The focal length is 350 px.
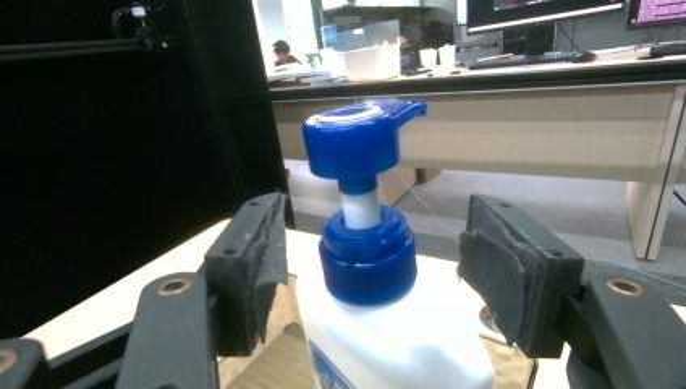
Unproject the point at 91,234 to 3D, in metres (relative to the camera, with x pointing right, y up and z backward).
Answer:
(-0.865, -0.137, -1.201)

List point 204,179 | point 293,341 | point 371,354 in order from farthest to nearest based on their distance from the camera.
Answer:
point 204,179
point 293,341
point 371,354

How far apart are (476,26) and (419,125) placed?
1.841 ft

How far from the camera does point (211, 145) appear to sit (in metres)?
1.50

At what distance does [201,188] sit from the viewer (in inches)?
59.64

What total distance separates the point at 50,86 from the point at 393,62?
129.1 centimetres

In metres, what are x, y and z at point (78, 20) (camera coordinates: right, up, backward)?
(-0.844, 0.556, -1.116)

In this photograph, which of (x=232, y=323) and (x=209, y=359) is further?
(x=232, y=323)

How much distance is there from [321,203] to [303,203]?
0.12 m

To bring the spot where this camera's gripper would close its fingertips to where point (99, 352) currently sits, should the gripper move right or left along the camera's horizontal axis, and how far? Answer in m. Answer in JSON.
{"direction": "left", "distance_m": 0.052}

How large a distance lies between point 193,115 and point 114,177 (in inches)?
15.16

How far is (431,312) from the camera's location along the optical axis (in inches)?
4.77

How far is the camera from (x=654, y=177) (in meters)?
1.22

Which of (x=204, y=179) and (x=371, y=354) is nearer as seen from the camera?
(x=371, y=354)

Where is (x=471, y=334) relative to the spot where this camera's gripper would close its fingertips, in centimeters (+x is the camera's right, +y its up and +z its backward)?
(3.4, -4.0, -0.5)

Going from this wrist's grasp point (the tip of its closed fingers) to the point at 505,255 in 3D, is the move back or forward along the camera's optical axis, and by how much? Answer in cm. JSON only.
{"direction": "back", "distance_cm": 3.0}

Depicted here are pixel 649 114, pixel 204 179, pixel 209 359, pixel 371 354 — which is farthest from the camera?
pixel 204 179

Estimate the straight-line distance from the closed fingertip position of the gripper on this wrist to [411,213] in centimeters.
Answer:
187.9

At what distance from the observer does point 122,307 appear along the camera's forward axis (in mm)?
496

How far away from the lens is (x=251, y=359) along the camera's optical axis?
0.38 m

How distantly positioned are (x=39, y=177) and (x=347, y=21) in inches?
184.29

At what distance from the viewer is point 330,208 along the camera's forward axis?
2.19 metres

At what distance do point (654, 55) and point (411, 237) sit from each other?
148.0 cm

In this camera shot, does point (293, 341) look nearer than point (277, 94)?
Yes

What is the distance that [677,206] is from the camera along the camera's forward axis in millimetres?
1636

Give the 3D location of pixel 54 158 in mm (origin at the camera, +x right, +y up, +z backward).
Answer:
(-901, 114, -1090)

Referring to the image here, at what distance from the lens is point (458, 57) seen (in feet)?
6.28
